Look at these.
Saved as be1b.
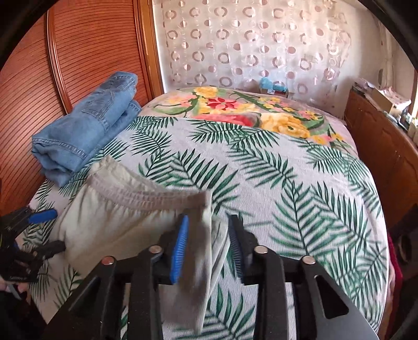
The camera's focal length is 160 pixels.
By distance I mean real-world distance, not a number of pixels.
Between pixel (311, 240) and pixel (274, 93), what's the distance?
1.891 metres.
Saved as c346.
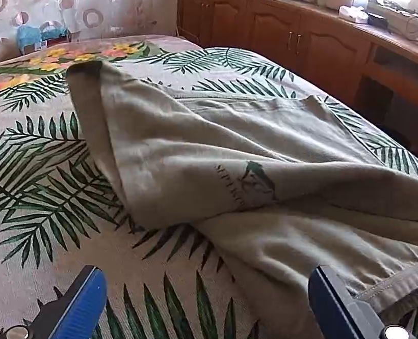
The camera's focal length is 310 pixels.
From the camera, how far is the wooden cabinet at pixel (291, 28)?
1.460 metres.
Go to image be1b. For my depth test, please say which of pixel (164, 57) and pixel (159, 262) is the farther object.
Pixel (164, 57).
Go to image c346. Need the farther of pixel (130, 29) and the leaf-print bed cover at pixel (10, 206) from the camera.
Pixel (130, 29).
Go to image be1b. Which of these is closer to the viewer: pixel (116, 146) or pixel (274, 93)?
Pixel (116, 146).
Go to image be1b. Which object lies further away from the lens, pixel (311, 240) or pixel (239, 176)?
Pixel (239, 176).
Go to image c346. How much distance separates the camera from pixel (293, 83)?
0.386 metres.
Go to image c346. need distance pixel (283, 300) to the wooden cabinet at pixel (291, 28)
1.581 metres.
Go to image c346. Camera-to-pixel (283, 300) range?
0.141 metres.
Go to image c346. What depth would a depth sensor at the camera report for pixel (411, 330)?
0.142 metres.
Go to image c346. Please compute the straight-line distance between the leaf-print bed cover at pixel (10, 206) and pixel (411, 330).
0.274 metres.
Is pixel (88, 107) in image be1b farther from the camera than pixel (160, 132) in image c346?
Yes.
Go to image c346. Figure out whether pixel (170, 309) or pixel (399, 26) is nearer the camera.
Pixel (170, 309).
